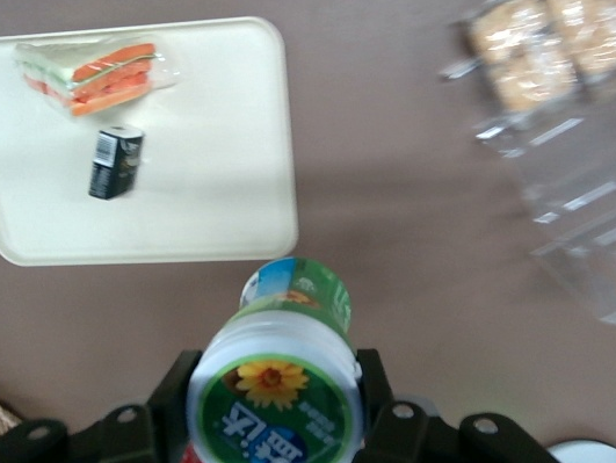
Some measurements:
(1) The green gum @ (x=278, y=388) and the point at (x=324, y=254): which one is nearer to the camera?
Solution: the green gum @ (x=278, y=388)
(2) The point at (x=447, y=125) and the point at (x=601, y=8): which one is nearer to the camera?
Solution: the point at (x=601, y=8)
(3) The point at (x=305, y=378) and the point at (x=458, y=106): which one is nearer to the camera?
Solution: the point at (x=305, y=378)
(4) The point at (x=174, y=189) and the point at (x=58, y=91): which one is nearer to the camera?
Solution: the point at (x=58, y=91)
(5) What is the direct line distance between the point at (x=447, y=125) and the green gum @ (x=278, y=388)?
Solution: 41.3 cm
